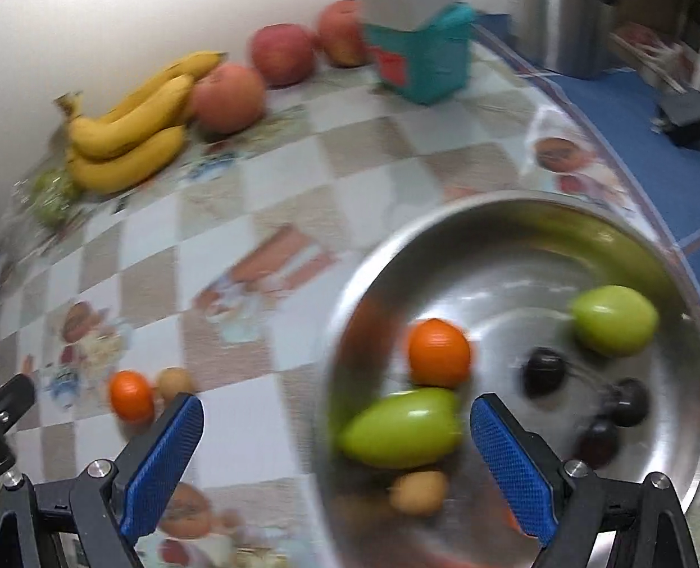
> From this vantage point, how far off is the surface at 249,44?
I'd say 30.2cm.
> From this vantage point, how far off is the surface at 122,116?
I'd say 28.7cm.
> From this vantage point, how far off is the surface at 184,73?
I'd say 28.1cm.
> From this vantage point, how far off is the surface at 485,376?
I'd say 17.2cm.
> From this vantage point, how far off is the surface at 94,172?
I'd say 29.0cm.
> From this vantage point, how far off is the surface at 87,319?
I'd say 24.5cm.
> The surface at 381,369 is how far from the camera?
It's 17.9cm away.
